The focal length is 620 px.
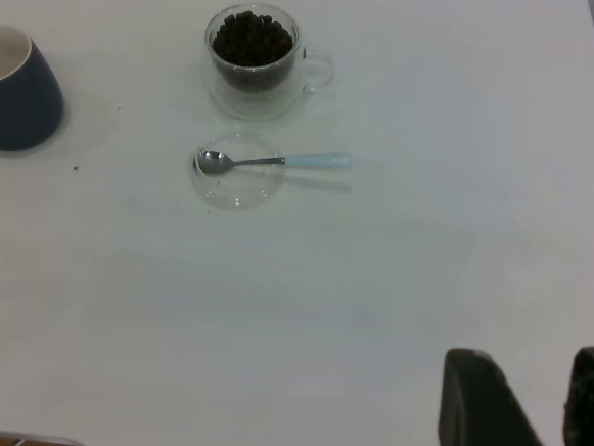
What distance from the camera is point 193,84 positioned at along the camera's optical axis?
2.048 feet

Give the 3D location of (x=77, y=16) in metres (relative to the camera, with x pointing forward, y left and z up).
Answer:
(0.668, 0.236, 0.222)

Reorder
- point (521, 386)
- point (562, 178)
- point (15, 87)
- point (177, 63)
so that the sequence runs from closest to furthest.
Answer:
point (521, 386), point (15, 87), point (562, 178), point (177, 63)

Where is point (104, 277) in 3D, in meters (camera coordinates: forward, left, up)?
(0.513, 0.159, -0.045)

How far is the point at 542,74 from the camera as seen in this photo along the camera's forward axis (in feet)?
2.106

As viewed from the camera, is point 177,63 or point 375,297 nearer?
point 375,297

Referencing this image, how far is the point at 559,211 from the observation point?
55.7cm

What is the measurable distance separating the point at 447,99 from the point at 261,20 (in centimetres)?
19.8

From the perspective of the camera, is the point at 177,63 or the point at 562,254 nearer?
the point at 562,254

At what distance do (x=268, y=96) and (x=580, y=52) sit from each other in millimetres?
332

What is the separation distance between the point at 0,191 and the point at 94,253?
0.362 feet

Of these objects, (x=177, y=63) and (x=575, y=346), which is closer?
(x=575, y=346)

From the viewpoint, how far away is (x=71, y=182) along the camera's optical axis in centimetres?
55.9

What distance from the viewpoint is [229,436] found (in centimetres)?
45.1

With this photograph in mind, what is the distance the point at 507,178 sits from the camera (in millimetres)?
574

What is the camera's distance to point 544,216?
554 mm

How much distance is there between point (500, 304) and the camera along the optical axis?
510 mm

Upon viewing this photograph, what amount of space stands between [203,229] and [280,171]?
92 millimetres

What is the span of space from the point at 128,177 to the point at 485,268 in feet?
1.060

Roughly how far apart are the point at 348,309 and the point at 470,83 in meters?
0.280

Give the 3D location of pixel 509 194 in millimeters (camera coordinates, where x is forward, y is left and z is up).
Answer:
(565, -190, 25)

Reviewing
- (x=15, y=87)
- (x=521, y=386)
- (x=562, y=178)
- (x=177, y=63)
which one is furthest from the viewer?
(x=177, y=63)

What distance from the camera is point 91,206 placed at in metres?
0.547
